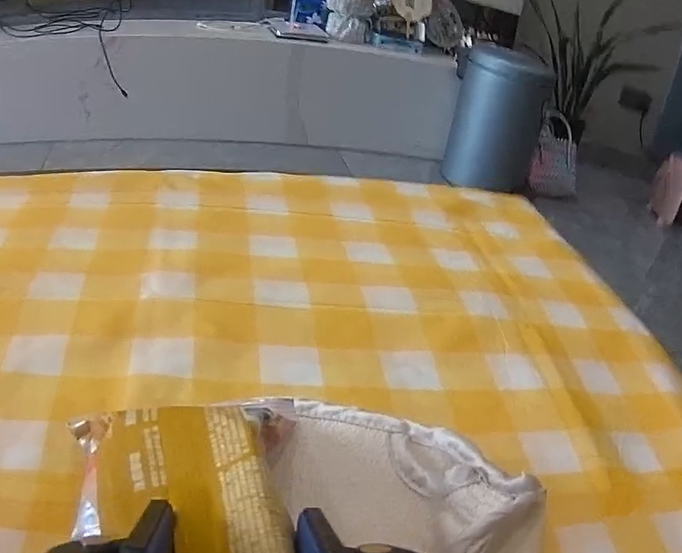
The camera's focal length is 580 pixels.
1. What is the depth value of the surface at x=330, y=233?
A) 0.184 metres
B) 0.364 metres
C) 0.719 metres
B) 0.364 metres
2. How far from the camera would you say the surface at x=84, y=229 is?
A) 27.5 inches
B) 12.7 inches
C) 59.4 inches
B) 12.7 inches
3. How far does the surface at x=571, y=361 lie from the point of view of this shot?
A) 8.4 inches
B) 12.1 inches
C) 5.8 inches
B) 12.1 inches
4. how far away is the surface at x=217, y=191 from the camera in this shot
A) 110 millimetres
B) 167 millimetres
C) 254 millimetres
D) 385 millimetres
D) 385 millimetres
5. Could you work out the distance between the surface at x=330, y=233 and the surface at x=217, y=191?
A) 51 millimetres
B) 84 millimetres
B) 84 millimetres
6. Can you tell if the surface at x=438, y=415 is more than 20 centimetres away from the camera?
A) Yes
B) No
A) Yes
